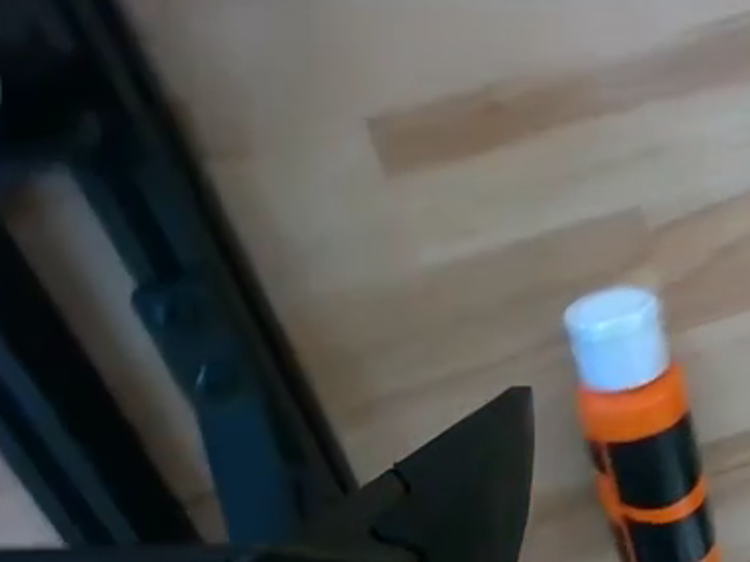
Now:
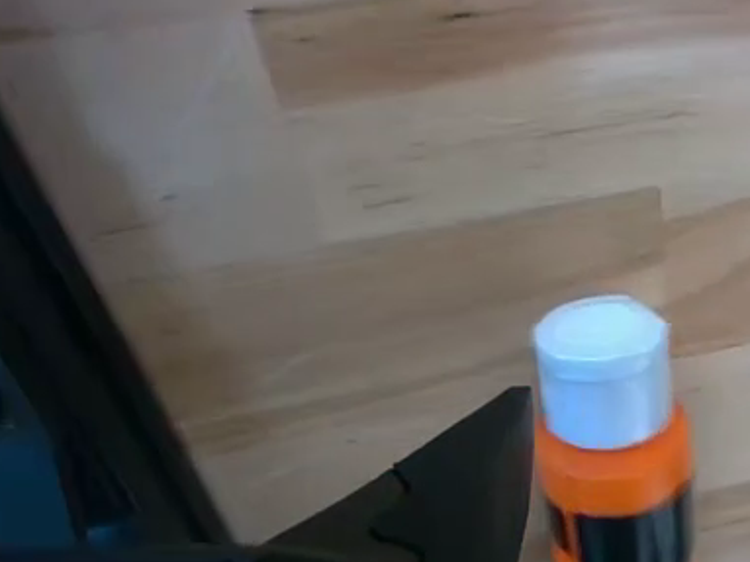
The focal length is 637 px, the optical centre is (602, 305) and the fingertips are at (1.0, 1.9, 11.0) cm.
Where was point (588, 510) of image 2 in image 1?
[616, 438]
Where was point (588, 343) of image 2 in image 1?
[601, 314]
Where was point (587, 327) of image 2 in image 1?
[601, 306]
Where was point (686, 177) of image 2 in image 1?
[660, 196]
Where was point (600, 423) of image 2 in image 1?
[616, 370]
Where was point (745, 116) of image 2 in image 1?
[697, 148]
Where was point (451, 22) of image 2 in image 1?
[494, 109]
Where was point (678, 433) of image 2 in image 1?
[676, 375]
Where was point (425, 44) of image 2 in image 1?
[479, 125]
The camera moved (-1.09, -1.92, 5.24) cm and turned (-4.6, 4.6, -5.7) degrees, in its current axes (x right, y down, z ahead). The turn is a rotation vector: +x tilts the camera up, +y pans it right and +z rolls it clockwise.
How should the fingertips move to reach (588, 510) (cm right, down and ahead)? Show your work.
Same point in image 1: (616, 438)
Lens distortion: small
Corrected for the turn = (616, 438) rotated by (4.6, -4.6, 5.7) degrees = (554, 384)
Disparity in y = 384 - 510 = -126 px
Pixels from centre = 384 - 305 = 79 px
Depth = (focal length · move down - pixels from centre · move ahead) / disparity = (637 · (-1.92) - 79 · 5.24) / (-126) = (-1223.04 - 413.96) / (-126) = -1637 / (-126) = 13.0 cm
Right of the camera = (x - centre x) · depth / focal length = (588 - 602) · 13.0 / 637 = -0.3 cm
Down from the camera = (y - centre y) · depth / focal length = (510 - 305) · 13.0 / 637 = 4.2 cm
Offset = (right, down, depth) - fingertips = (-0.3, 4.2, 13.0) - (1.0, 1.9, 11.0) = (-1.3, 2.3, 2.0) cm
Between the fingers? no
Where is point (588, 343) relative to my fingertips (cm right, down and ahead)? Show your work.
Same point in image 1: (601, 314)
Lens distortion: small
Corrected for the turn = (601, 314) rotated by (4.6, -4.6, 5.7) degrees = (551, 260)
Disparity in y = 260 - 343 = -83 px
Pixels from centre = 260 - 305 = -45 px
Depth = (focal length · move down - pixels from centre · move ahead) / disparity = (637 · (-1.92) - (-45) · 5.24) / (-83) = (-1223.04 - (-235.8)) / (-83) = -987.24 / (-83) = 11.9 cm
Right of the camera = (x - centre x) · depth / focal length = (588 - 602) · 11.9 / 637 = -0.3 cm
Down from the camera = (y - centre y) · depth / focal length = (343 - 305) · 11.9 / 637 = 0.7 cm
Offset = (right, down, depth) - fingertips = (-0.3, 0.7, 11.9) - (1.0, 1.9, 11.0) = (-1.3, -1.2, 0.9) cm
Between the fingers? maybe
